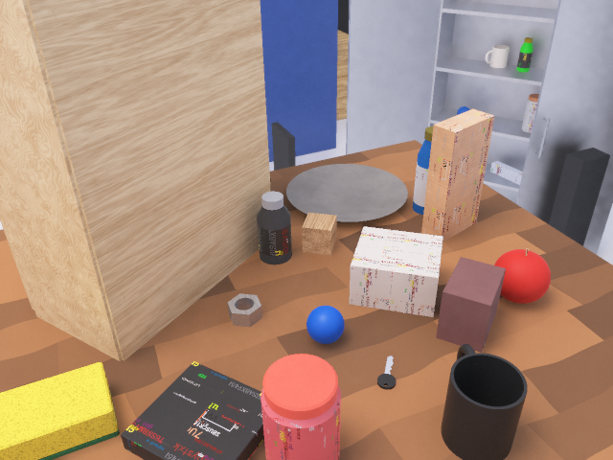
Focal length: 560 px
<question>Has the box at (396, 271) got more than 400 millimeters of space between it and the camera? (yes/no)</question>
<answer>Yes</answer>
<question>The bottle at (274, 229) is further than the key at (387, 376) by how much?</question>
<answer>154 millimeters, approximately.</answer>
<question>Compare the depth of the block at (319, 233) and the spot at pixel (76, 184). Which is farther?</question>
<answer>It would be the block at (319, 233).</answer>
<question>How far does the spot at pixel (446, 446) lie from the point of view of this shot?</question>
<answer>The depth is 553 millimeters.</answer>
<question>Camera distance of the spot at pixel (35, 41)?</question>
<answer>The camera is 463 millimeters from the spot at pixel (35, 41).</answer>
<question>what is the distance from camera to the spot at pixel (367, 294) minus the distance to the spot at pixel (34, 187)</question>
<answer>148 millimeters.</answer>
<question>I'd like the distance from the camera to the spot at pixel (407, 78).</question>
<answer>2301 millimeters from the camera.</answer>
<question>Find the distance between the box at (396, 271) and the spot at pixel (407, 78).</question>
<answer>Somewhere around 1772 millimeters.</answer>
